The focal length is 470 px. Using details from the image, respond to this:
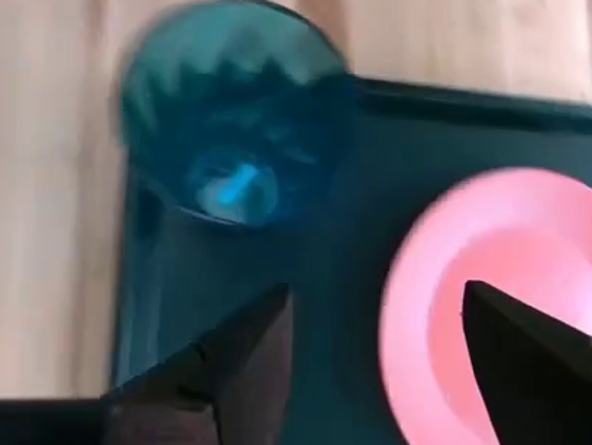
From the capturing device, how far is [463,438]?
1.046ft

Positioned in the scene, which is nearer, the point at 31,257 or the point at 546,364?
the point at 546,364

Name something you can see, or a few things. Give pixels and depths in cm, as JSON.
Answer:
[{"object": "salmon-pink plate", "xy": [556, 270], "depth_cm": 35.1}, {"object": "cup", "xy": [238, 109], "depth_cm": 32.0}, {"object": "tray", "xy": [361, 306], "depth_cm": 33.2}]

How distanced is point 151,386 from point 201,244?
266 mm

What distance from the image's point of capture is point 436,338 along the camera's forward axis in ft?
1.086

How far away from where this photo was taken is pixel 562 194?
349 mm

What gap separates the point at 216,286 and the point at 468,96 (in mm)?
231

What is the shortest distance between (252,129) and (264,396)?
0.267 meters

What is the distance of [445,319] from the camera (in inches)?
13.17

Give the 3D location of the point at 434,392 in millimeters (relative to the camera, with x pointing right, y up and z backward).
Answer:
(98, -120, -324)

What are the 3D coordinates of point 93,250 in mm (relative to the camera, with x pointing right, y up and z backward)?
(-130, -18, -316)

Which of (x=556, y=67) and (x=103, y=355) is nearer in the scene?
(x=103, y=355)

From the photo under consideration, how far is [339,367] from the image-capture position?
32.4 cm

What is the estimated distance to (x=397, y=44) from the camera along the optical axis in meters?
0.367

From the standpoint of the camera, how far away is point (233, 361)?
2.65 inches

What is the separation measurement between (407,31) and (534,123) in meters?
0.127

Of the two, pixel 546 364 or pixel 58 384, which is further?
pixel 58 384

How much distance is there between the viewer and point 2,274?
30.7cm
